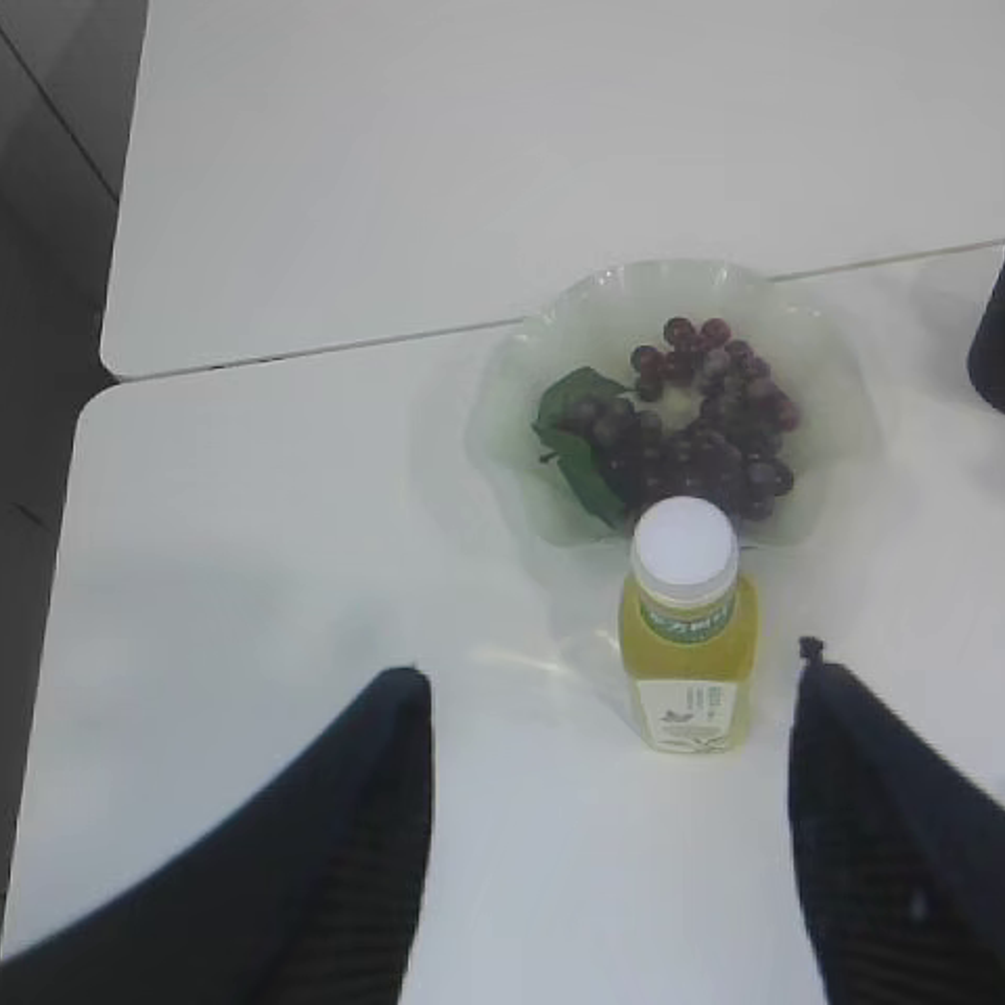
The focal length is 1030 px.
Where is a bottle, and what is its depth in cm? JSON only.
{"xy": [689, 608], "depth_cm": 39.6}
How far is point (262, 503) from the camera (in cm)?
66.0
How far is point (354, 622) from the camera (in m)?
0.611
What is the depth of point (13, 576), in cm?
118.2
